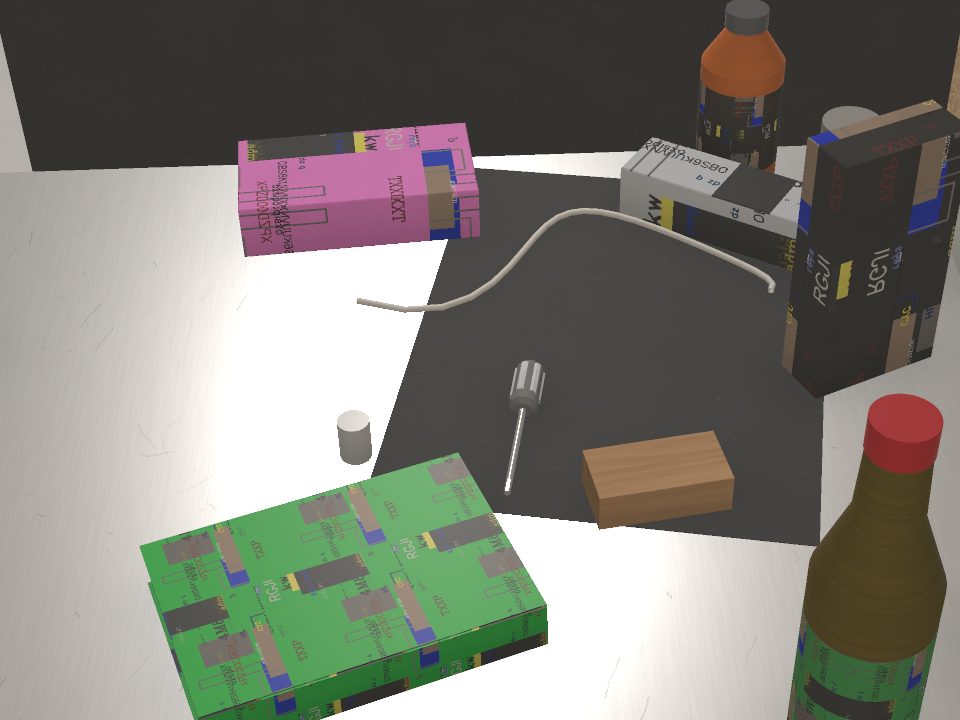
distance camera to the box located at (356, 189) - 46 inches
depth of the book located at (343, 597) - 35 inches
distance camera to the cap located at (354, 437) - 39 inches
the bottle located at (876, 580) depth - 28 inches
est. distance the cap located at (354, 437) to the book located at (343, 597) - 5 inches
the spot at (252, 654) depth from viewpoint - 34 inches
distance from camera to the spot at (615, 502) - 37 inches
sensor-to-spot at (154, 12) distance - 61 inches
